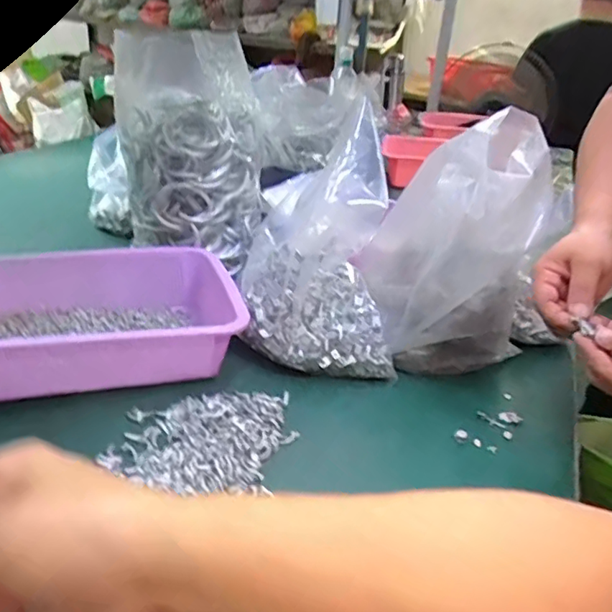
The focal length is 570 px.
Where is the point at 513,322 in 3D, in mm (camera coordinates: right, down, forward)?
(253, 20, 692)

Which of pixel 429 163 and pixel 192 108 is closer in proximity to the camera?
pixel 429 163

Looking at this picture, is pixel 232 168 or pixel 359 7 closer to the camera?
pixel 232 168

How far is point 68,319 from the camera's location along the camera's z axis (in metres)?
0.648

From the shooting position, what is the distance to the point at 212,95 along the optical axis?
693 millimetres

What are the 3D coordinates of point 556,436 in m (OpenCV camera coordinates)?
(0.256, 0.133, 0.581)

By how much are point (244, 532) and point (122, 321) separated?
0.482 meters

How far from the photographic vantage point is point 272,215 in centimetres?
81.8

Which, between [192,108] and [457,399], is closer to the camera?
[457,399]

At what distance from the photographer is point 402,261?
66.4 cm

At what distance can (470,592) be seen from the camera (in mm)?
215

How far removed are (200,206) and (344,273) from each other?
0.682 ft

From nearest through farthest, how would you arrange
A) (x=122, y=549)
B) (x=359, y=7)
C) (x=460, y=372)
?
(x=122, y=549) → (x=460, y=372) → (x=359, y=7)

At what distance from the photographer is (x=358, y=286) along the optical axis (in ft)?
2.259

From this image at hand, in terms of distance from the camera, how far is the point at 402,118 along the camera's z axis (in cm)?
160.2

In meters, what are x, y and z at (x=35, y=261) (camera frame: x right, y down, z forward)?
(-0.332, -0.054, 0.697)

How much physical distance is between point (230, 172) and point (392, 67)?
0.997 meters

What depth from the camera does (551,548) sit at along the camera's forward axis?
22.7 cm

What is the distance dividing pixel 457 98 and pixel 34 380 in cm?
199.6

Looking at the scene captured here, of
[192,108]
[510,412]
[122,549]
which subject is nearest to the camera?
[122,549]

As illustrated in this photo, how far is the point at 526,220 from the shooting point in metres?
0.559

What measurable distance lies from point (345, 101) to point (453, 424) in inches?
50.44

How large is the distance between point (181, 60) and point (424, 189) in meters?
0.366
